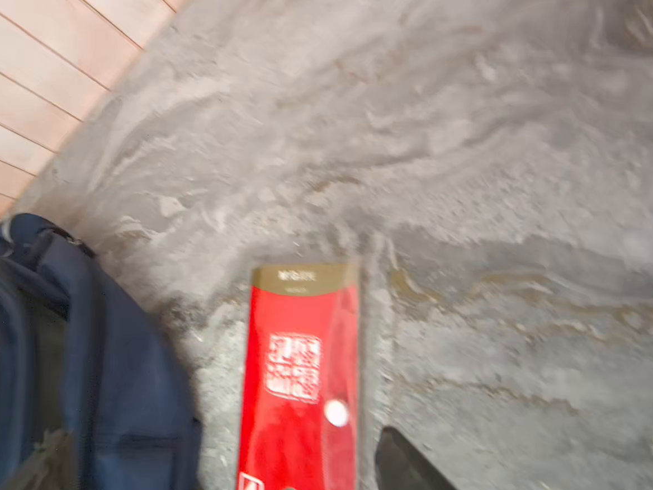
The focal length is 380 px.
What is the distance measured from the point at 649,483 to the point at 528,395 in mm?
41

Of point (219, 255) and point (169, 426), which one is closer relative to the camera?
point (169, 426)

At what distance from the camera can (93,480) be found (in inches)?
8.25

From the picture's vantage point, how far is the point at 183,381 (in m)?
0.264

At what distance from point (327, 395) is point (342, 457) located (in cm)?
3.0

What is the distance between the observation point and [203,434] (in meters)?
0.265

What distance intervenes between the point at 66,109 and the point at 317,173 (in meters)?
0.438

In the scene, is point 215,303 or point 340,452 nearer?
point 340,452

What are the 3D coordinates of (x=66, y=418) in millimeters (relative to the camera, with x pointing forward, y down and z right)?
(209, 105, -165)

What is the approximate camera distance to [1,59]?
1.248ft

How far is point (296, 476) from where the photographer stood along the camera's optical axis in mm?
227

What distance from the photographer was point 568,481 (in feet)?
0.627

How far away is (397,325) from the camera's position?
0.759 feet

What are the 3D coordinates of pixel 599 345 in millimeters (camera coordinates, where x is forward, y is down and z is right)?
(198, 39, 110)

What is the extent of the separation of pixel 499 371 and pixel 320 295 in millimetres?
96

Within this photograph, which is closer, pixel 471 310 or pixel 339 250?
pixel 471 310

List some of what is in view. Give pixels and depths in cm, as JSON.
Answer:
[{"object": "bag", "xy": [36, 371], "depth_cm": 21.2}]

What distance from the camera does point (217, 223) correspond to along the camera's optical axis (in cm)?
30.4
